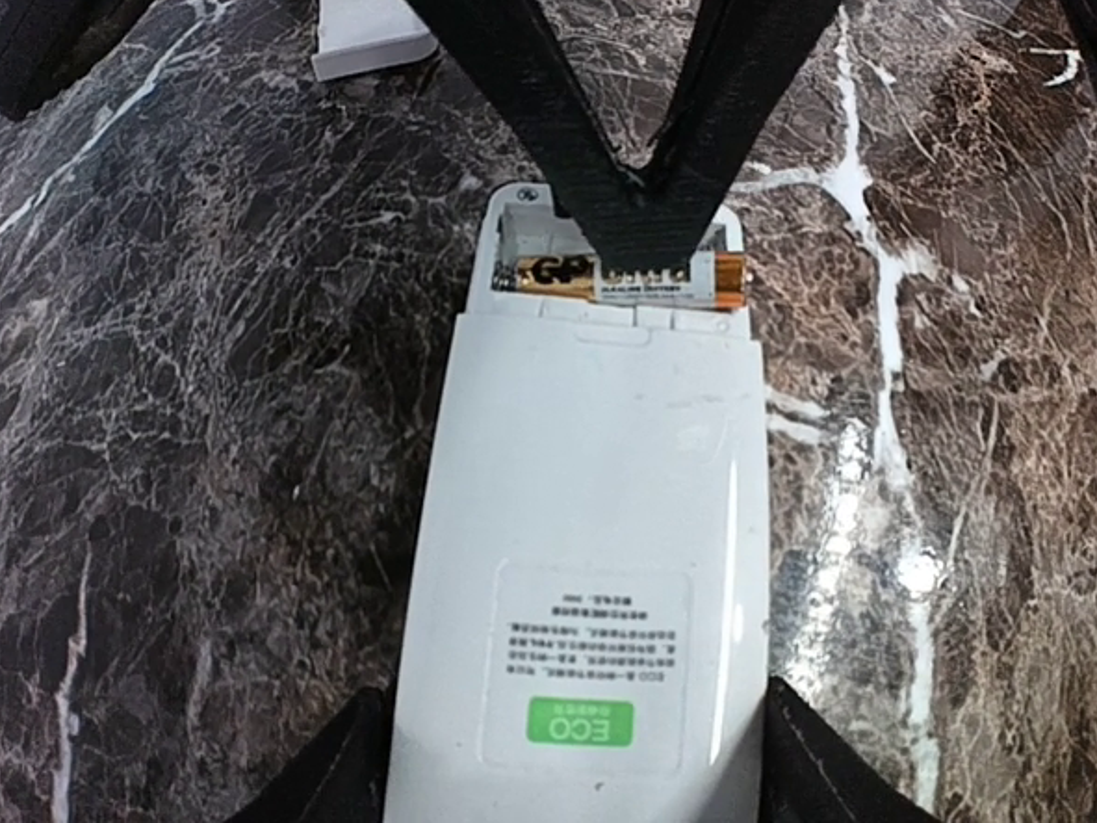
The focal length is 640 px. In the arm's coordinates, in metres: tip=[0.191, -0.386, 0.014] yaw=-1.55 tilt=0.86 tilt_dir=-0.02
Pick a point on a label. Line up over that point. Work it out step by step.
Label: pixel (600, 638)
Spot straight below the gripper: (573, 717)
Gap right in the image ≈ 0.003 m
Gap up in the image ≈ 0.012 m
Image right, in the arm's axes = (cos(yaw), sin(yaw)) = (cos(-1.55), sin(-1.55)) = (0.021, -1.000)
Image up, in the arm's axes = (-sin(yaw), cos(yaw)) = (1.000, 0.021)
Move = gap right · image right + gap up · image up = 0.003 · (0.021, -1.000) + 0.012 · (1.000, 0.021) = (0.012, -0.003) m
New position = tip + move = (0.191, -0.386) + (0.012, -0.003) = (0.203, -0.389) m
Distance to move = √(0.012² + (-0.003)²) = 0.012 m
Lined up before the move (within 0.02 m)? 0.012 < 0.02, so yes
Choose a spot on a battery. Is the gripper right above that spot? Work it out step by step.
Battery: pixel (711, 283)
Spot straight below the gripper: (573, 717)
Gap right in the image ≈ 0.026 m
Gap up in the image ≈ 0.072 m
Image right, in the arm's axes = (cos(yaw), sin(yaw)) = (cos(-1.55), sin(-1.55)) = (0.021, -1.000)
Image up, in the arm's axes = (-sin(yaw), cos(yaw)) = (1.000, 0.021)
Move = gap right · image right + gap up · image up = 0.026 · (0.021, -1.000) + 0.072 · (1.000, 0.021) = (0.073, -0.024) m
New position = tip + move = (0.191, -0.386) + (0.073, -0.024) = (0.264, -0.410) m
Distance to move = √(0.073² + (-0.024)²) = 0.077 m
Lined up (within 0.02 m)? 0.077 ≥ 0.02, so no
